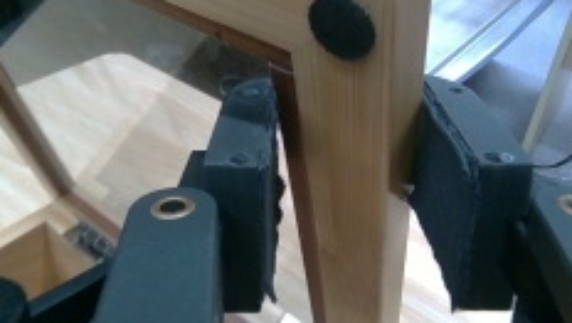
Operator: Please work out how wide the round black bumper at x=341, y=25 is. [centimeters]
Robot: 1
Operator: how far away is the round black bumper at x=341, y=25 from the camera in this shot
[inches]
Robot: 3
